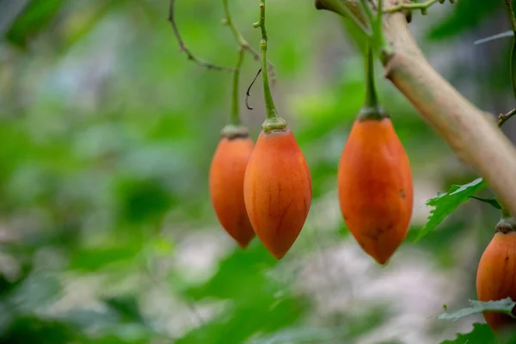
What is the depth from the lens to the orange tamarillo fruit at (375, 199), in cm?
95.2
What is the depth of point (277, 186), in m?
0.974
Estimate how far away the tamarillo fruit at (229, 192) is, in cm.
104.1
